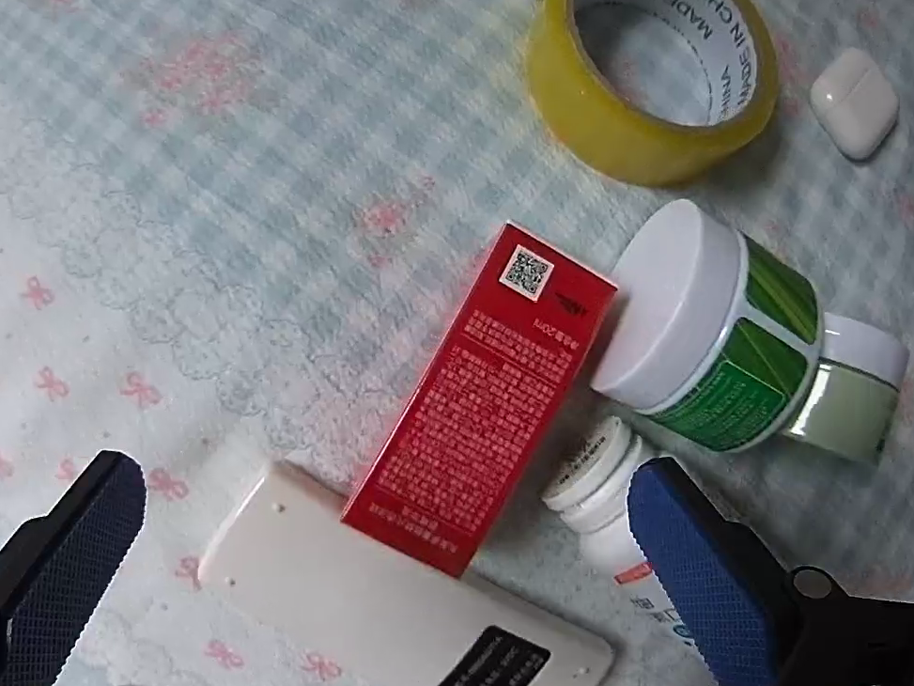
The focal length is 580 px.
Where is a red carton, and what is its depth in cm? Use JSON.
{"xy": [474, 397], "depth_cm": 16.6}
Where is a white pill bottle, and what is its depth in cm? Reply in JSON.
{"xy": [596, 482], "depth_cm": 17.9}
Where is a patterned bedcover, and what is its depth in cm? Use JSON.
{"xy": [33, 116], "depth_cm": 22.7}
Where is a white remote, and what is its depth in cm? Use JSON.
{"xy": [418, 614], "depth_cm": 19.5}
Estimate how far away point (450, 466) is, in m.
0.165
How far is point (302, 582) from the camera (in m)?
0.198
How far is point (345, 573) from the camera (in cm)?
19.8
